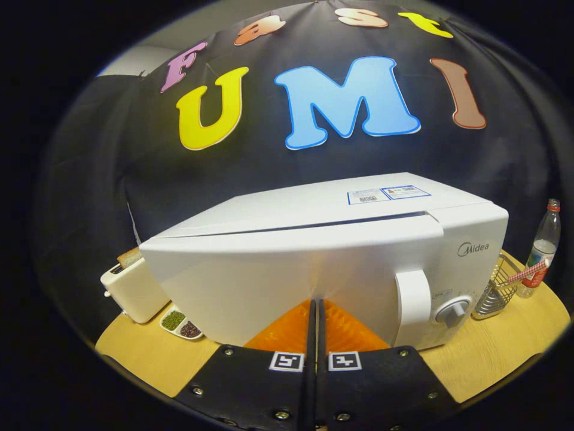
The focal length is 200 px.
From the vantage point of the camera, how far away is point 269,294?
5.65 inches

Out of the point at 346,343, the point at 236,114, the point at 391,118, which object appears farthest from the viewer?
the point at 236,114

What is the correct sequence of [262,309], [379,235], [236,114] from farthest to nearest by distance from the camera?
1. [236,114]
2. [262,309]
3. [379,235]

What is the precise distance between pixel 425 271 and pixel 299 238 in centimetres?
9.0

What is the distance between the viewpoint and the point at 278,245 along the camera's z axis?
0.410ft

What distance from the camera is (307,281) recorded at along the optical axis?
128mm

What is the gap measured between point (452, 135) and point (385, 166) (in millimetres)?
228

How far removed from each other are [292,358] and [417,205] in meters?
0.15

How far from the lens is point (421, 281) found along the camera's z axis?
0.10m

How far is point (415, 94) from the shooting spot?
0.33 m

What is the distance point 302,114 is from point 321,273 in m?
0.48

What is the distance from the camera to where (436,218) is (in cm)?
9.9

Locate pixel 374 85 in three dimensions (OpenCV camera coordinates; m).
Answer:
(0.201, -0.393, 0.359)

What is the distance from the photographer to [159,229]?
693 mm

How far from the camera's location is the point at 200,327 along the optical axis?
0.23 meters

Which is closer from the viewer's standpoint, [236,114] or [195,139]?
[236,114]

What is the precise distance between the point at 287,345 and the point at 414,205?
145 millimetres

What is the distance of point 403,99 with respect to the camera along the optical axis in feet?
1.14

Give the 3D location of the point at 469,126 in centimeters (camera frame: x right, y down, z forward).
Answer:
(47.2, -29.9, 29.8)

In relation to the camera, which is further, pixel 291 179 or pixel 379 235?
pixel 291 179

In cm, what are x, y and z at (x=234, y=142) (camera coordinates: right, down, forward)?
(-16.3, -24.7, 53.2)

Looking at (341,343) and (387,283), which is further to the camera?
(387,283)

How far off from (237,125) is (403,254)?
57.8cm
